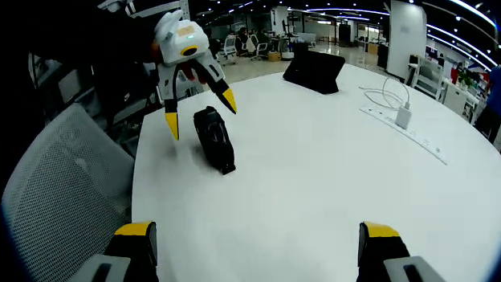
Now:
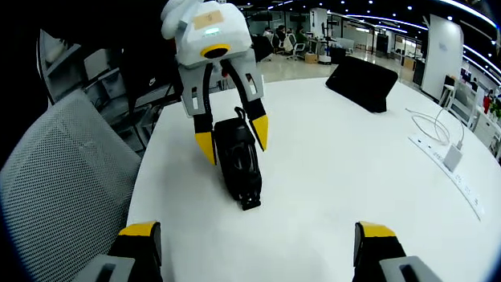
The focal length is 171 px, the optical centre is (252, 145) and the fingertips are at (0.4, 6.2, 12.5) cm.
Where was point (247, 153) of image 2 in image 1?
[220, 129]
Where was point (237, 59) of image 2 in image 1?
[200, 57]
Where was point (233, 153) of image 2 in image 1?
[209, 131]
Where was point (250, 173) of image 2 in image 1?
[224, 144]
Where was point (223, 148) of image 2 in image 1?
[202, 128]
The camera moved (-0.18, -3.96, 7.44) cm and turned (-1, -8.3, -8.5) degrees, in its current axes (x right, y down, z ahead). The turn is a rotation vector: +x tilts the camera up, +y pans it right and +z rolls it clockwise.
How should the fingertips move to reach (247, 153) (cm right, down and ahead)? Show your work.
Same point in image 1: (220, 129)
Lens distortion: small
Without the rotation = (220, 129) rotated by (1, 8.3, 8.5) degrees = (248, 124)
Parallax in y = 124 - 153 = -29 px
Pixels from centre = 124 - 145 = -21 px
Depth = (focal length * move down - pixels from centre * move ahead) / parallax = (171 * (-3.96) - (-21) * 7.44) / (-29) = (-677.16 - (-156.24)) / (-29) = -520.92 / (-29) = 18.0 cm
Right of the camera = (x - centre x) * depth / focal length = (247 - 252) * 18.0 / 171 = -0.5 cm
Down from the camera = (y - centre y) * depth / focal length = (153 - 145) * 18.0 / 171 = 0.8 cm
Offset = (right, down, depth) - fingertips = (-0.5, 0.8, 18.0) - (0.4, 6.2, 12.5) = (-0.9, -5.4, 5.5) cm
Would closing now pinch that exact spot? no
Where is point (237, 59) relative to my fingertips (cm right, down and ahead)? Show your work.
Same point in image 1: (200, 57)
Lens distortion: too large to triangulate
Depth by eye: about 18.4 cm
Right of the camera: about -1.8 cm
Down from the camera: about -10.2 cm
Offset = (right, down, depth) - fingertips = (-1.8, -10.2, 18.4) - (0.4, 6.2, 12.5) = (-2.2, -16.4, 5.9) cm
Would closing now pinch that exact spot? no
